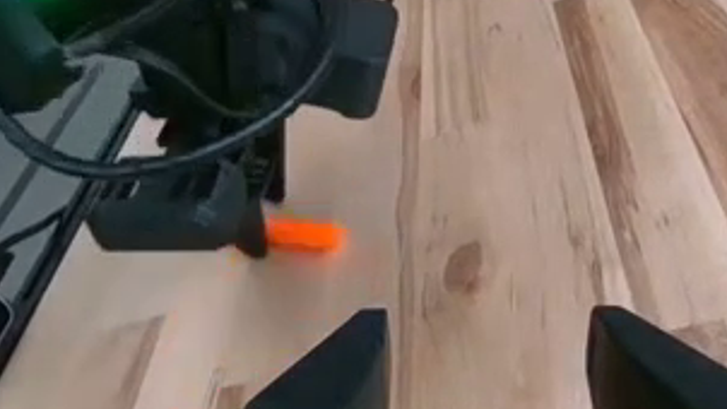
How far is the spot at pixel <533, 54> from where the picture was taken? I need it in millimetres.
451
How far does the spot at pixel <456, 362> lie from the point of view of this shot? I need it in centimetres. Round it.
30
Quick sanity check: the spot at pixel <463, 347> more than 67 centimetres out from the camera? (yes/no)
No
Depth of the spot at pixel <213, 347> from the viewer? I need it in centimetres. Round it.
37
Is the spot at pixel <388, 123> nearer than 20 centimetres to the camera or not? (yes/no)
No
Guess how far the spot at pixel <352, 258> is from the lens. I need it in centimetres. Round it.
38
